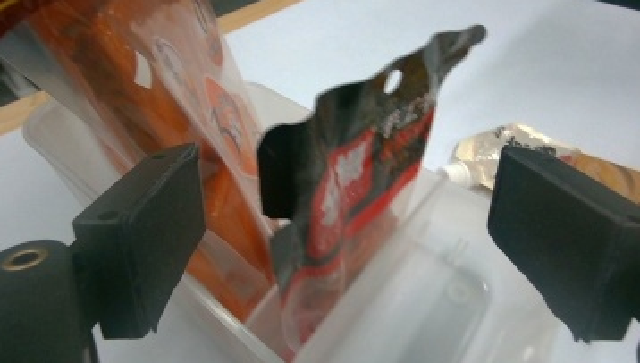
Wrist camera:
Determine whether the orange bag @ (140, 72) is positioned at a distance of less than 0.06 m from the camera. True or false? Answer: False
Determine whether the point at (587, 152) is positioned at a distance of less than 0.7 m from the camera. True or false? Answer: True
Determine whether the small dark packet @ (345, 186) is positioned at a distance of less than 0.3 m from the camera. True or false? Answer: True
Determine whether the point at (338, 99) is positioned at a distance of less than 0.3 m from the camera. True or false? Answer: True
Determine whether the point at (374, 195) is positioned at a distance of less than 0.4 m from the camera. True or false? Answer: True
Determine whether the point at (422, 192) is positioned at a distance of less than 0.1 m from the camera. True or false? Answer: False
